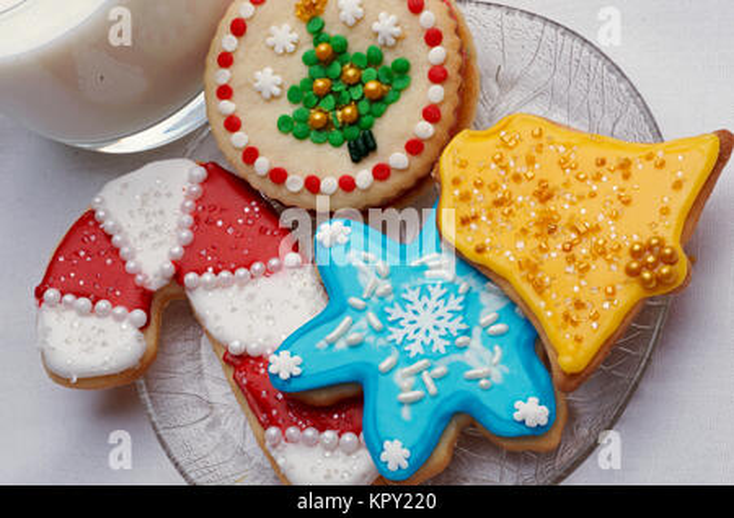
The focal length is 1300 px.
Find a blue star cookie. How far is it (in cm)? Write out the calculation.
Position in the image: (416, 344)
Edge pixels: (315, 253), (547, 429)
Apparent size = sqrt((547 - 315)**2 + (429 - 253)**2) = 291 px
Actual size ~ 6.7 cm
Depth = focal length * actual size / apparent size = 1300 * 6.7 / 291 = 29.9 cm
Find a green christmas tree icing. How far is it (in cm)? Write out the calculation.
Position in the image: (343, 93)
Edge pixels: (313, 142), (372, 46)
Apparent size = sqrt((372 - 313)**2 + (142 - 46)**2) = 113 px
Actual size ~ 2.7 cm
Depth = focal length * actual size / apparent size = 1300 * 2.7 / 113 = 31.1 cm
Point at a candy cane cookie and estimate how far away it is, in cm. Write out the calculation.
Position in the image: (222, 294)
Edge pixels: (85, 212), (375, 473)
Apparent size = sqrt((375 - 85)**2 + (473 - 212)**2) = 390 px
Actual size ~ 9.6 cm
Depth = focal length * actual size / apparent size = 1300 * 9.6 / 390 = 32.0 cm
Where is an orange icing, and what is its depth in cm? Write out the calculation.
Position in the image: (573, 222)
Edge pixels: (442, 189), (680, 248)
Apparent size = sqrt((680 - 442)**2 + (248 - 189)**2) = 245 px
Actual size ~ 5.5 cm
Depth = focal length * actual size / apparent size = 1300 * 5.5 / 245 = 29.2 cm
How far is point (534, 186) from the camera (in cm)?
29.7
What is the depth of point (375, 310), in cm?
30.3
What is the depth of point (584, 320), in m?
0.288
